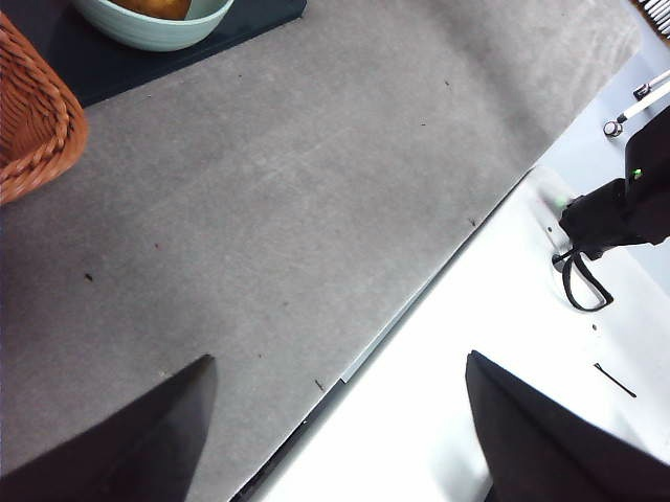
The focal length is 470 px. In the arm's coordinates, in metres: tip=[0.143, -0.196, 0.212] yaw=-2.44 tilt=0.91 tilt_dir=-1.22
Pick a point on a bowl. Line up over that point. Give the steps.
Bowl: at (142, 31)
Where the gripper would land: (212, 440)
Offset right in the picture: about -0.085 m
Offset up in the picture: about 0.248 m
Picture right, in the arm's axes = (cos(yaw), sin(yaw)) = (cos(-2.44), sin(-2.44)) = (-0.764, -0.645)
Picture up, in the arm's axes = (-sin(yaw), cos(yaw)) = (0.645, -0.764)
Move = offset right * picture right + offset up * picture up = -0.085 * (-0.764, -0.645) + 0.248 * (0.645, -0.764) = (0.225, -0.135) m
Target = tip + move = (0.143, -0.196) + (0.225, -0.135) = (0.368, -0.331) m
Length of the move = sqrt(0.225^2 + (-0.135)^2) = 0.262 m
Lined up before moving (within 0.02 m)? 0.262 >= 0.02, so no
